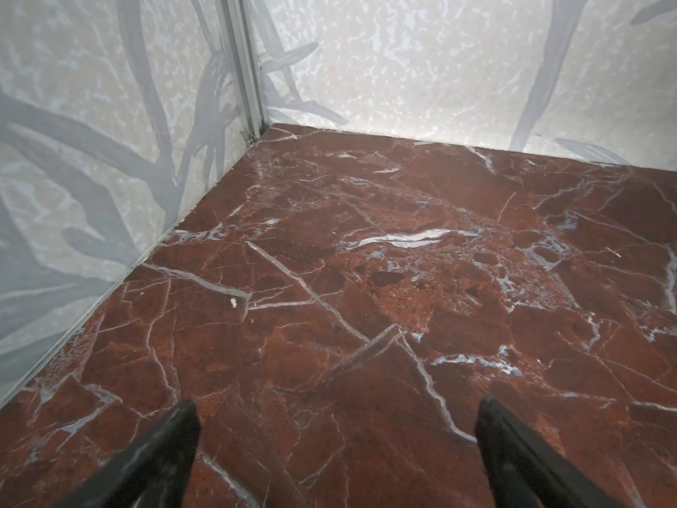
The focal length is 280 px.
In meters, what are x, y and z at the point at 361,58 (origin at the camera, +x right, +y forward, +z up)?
(0.030, 0.379, 0.244)

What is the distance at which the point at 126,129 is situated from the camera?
27.9 centimetres

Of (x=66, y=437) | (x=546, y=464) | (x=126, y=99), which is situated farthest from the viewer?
(x=126, y=99)

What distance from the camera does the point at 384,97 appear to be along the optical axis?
0.404 meters

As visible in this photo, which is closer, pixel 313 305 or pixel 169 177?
pixel 313 305

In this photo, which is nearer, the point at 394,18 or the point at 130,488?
the point at 130,488

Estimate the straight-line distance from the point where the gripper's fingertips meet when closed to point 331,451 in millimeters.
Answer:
79

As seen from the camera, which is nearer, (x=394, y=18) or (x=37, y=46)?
(x=37, y=46)

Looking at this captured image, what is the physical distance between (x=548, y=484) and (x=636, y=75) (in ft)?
1.487

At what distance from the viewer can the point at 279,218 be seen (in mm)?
285

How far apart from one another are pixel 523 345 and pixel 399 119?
33.2 centimetres

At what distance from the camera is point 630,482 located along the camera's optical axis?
0.478 feet

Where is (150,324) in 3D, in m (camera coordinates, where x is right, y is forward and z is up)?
(-0.137, 0.208, -0.048)

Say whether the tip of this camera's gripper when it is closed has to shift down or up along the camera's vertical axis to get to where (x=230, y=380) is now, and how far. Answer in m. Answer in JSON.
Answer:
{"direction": "down", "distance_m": 0.025}

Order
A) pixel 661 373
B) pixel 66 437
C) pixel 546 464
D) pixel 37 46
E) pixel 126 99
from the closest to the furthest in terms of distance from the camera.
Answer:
1. pixel 546 464
2. pixel 66 437
3. pixel 661 373
4. pixel 37 46
5. pixel 126 99

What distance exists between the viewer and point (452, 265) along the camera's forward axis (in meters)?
0.242

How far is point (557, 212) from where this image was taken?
0.285 m

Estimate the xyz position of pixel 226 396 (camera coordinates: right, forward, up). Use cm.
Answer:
(-6.9, 17.5, -8.1)

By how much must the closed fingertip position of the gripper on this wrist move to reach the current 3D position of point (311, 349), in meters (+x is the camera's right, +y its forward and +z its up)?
(-0.017, 0.100, -0.010)

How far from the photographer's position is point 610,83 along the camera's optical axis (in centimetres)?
33.1

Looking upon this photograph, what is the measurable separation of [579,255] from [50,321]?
1.511ft

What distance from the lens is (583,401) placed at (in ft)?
0.562

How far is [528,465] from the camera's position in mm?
69

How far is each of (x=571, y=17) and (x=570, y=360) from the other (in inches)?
13.32

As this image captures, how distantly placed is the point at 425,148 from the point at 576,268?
21.2 cm

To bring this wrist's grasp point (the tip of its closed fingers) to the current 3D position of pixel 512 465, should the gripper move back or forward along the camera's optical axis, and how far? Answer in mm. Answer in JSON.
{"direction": "back", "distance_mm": 18}

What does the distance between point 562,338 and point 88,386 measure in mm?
315
